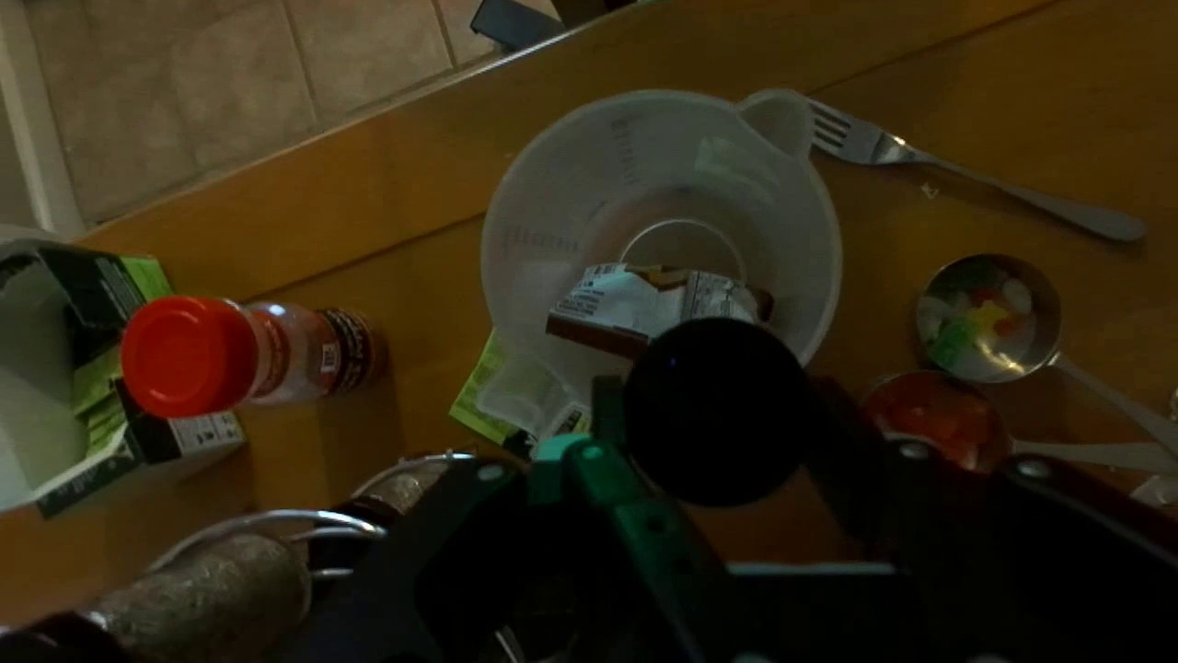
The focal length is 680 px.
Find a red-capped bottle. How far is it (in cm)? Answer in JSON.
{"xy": [218, 353], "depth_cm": 28.0}
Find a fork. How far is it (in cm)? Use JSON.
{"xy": [848, 136], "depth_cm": 35.3}
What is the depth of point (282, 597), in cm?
23.6
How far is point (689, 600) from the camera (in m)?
0.079
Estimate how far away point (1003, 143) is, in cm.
34.2
